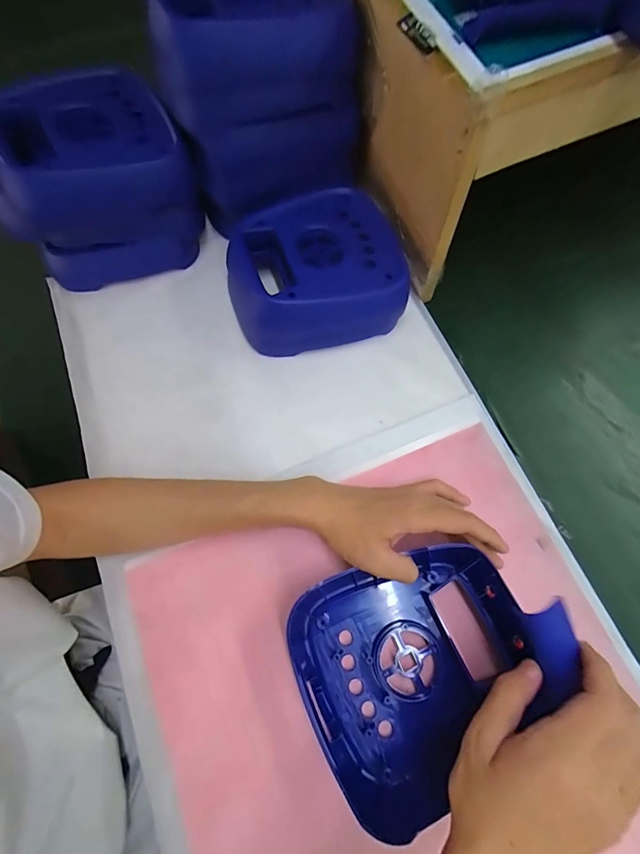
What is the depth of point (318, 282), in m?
0.366
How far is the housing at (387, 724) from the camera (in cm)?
29.6
